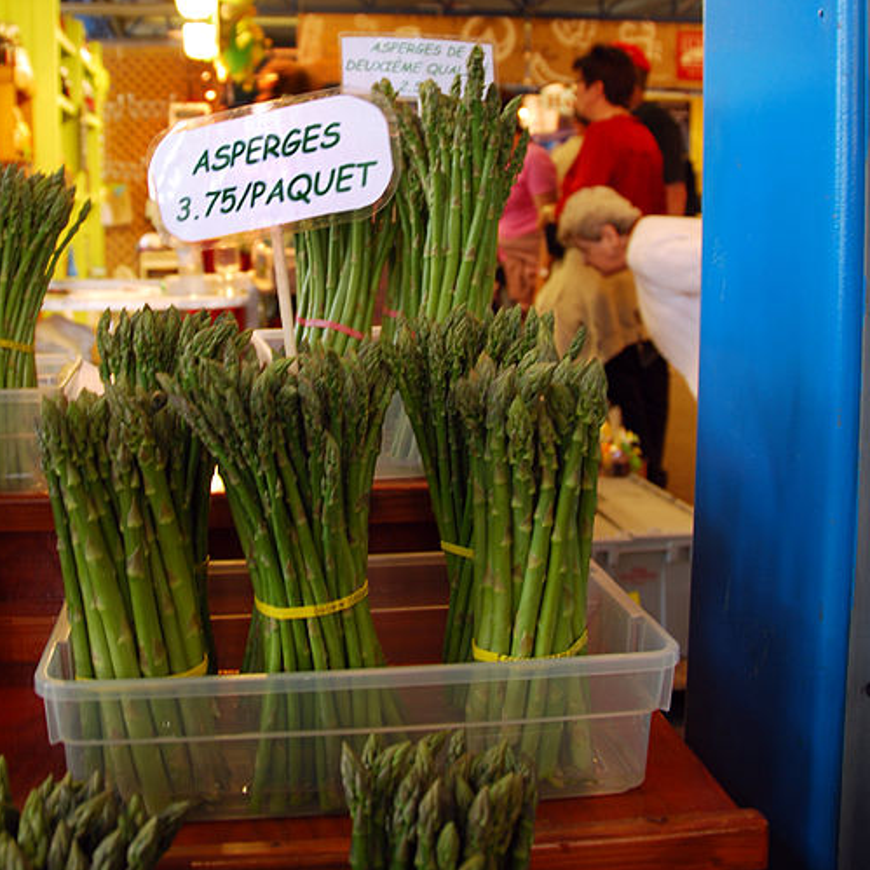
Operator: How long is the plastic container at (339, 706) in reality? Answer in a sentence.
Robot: Measured end to end, the plastic container at (339, 706) is approximately 0.374m.
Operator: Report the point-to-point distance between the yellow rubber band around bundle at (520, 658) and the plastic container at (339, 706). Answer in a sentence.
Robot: The straight-line distance between the yellow rubber band around bundle at (520, 658) and the plastic container at (339, 706) is 0.114m.
